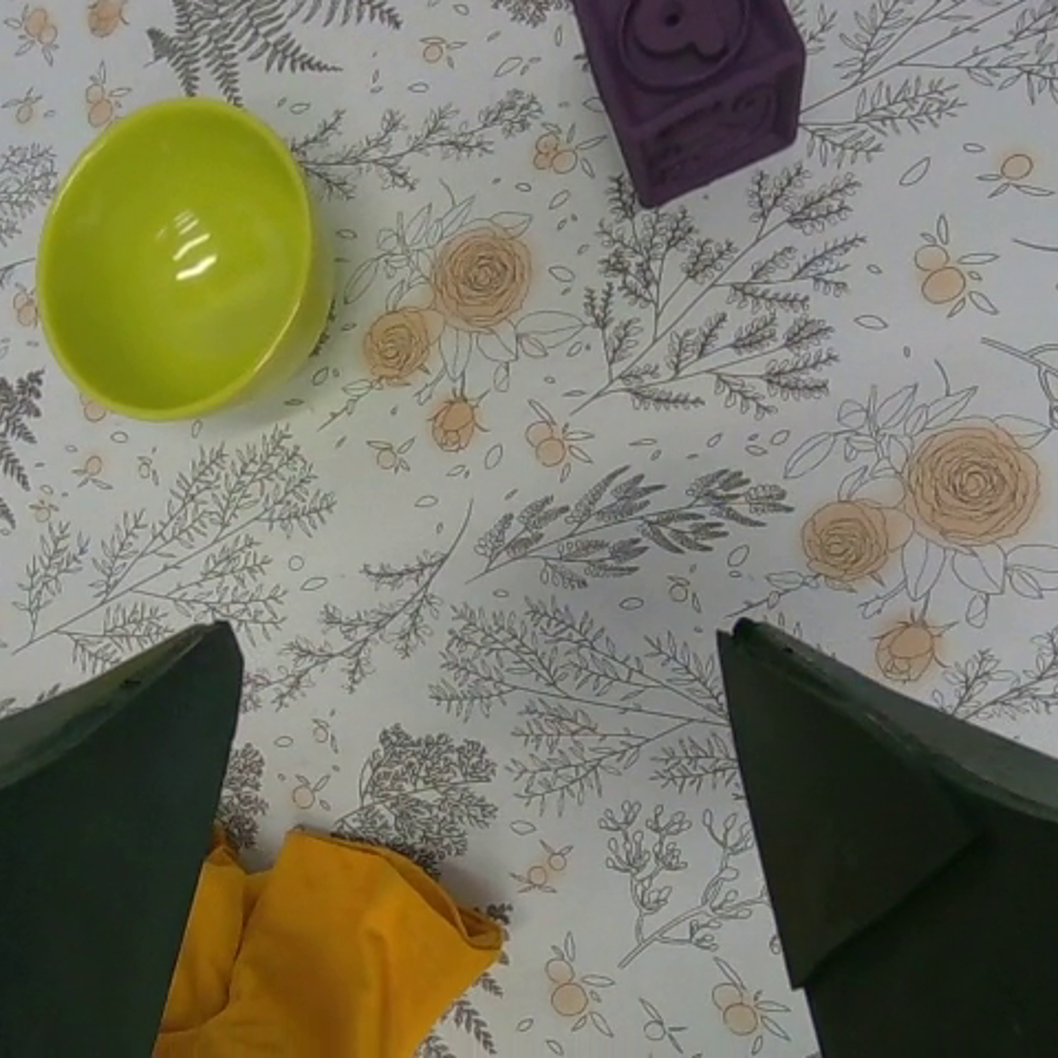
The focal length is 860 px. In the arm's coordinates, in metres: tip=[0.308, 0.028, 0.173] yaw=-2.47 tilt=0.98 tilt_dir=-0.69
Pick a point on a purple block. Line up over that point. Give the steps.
Purple block: at (688, 78)
Where the gripper would land: (618, 616)
Gap right in the image ≈ 0.031 m
Gap up in the image ≈ 0.157 m
Image right, in the arm's axes = (cos(yaw), sin(yaw)) = (cos(-2.47), sin(-2.47)) = (-0.783, -0.622)
Image up, in the arm's axes = (-sin(yaw), cos(yaw)) = (0.622, -0.783)
Move = gap right · image right + gap up · image up = 0.031 · (-0.783, -0.622) + 0.157 · (0.622, -0.783) = (0.073, -0.142) m
New position = tip + move = (0.308, 0.028) + (0.073, -0.142) = (0.381, -0.114) m
Length of the move = √(0.073² + (-0.142)²) = 0.160 m
Lined up before moving (within 0.02 m)? 0.160 ≥ 0.02, so no
